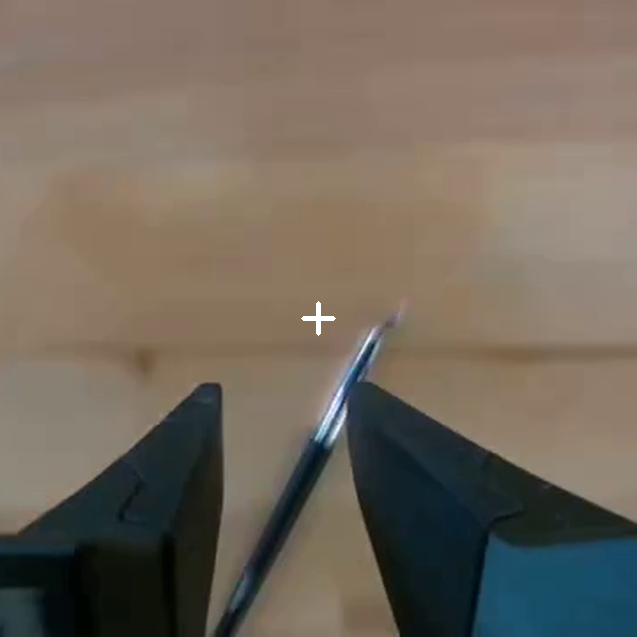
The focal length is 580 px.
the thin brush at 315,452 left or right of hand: right
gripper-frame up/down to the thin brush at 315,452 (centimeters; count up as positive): -3.6
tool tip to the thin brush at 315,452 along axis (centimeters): 3.9
